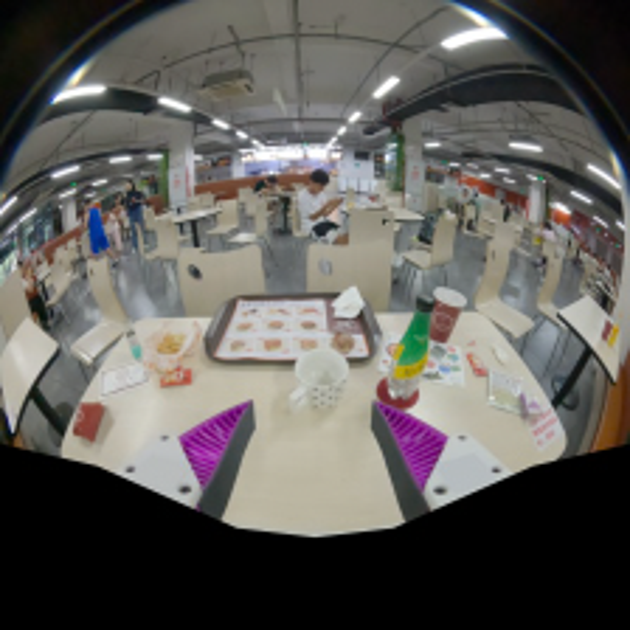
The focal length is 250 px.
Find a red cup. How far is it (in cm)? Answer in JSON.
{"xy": [445, 310], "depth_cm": 53.4}
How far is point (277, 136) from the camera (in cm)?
633.8
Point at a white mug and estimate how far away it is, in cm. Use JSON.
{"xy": [319, 378], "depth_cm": 46.0}
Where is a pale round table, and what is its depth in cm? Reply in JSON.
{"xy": [296, 485], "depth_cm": 30.4}
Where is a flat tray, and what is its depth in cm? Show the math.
Position in the image: (274, 330)
Endpoints: (209, 327), (378, 327)
Size in the image = 378 − 209 = 169 px
Real size ≈ 43.3 cm
Depth = focal length × real size ÷ size in the image = 250 × 43.3 ÷ 169 = 64.1 cm
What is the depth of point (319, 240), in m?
2.571
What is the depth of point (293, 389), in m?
0.474
